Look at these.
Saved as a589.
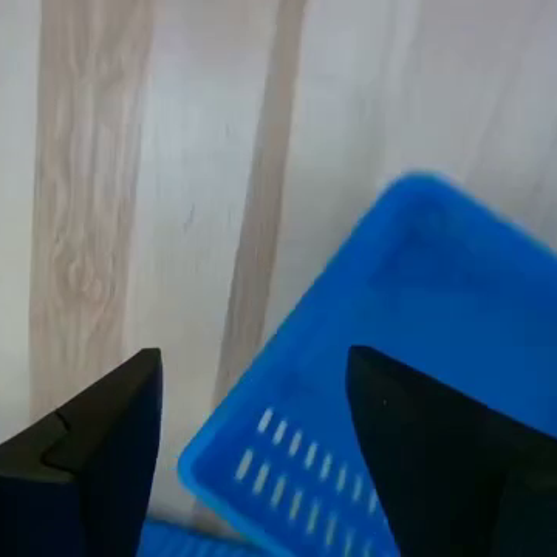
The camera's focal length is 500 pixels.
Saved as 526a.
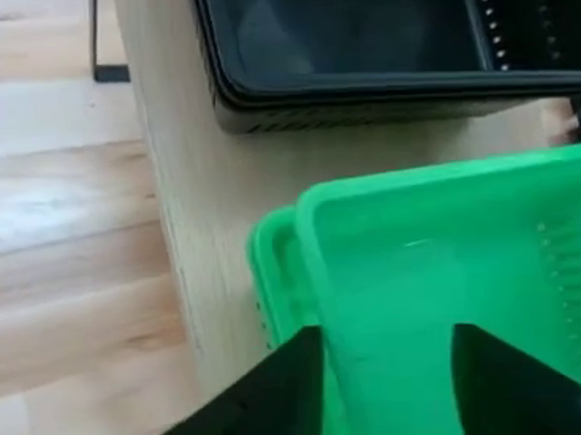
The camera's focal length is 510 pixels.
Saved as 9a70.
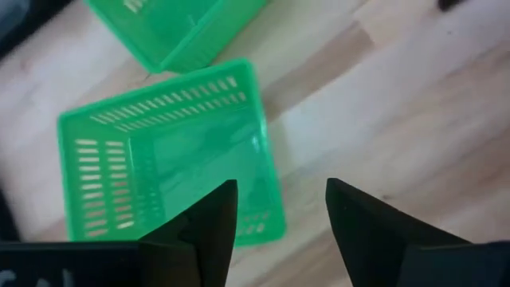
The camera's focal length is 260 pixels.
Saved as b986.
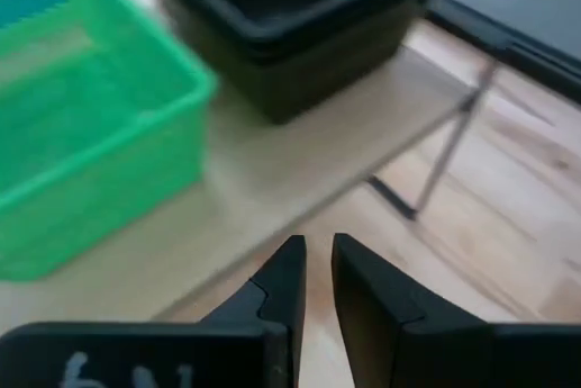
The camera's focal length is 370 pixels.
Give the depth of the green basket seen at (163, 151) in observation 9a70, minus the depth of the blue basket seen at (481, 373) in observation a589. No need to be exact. 6 cm
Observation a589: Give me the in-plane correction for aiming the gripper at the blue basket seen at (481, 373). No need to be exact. 9 cm right / 3 cm down
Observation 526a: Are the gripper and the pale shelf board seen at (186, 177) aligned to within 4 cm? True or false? false
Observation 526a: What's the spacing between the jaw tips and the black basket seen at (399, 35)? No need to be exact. about 17 cm
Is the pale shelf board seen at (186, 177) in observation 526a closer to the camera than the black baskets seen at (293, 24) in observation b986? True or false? false
